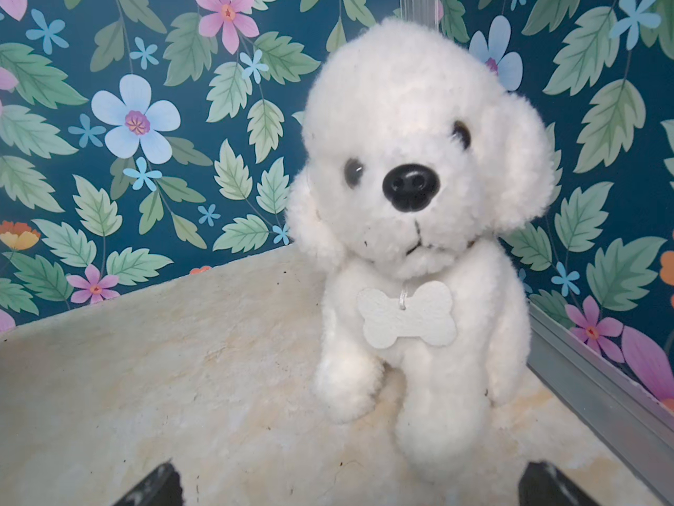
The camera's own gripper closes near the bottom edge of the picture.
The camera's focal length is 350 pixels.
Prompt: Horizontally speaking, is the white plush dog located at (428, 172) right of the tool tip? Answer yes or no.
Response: yes

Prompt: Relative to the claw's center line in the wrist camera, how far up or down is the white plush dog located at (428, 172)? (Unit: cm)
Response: up 6.0

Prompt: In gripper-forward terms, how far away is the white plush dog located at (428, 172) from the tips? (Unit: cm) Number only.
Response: 8.7

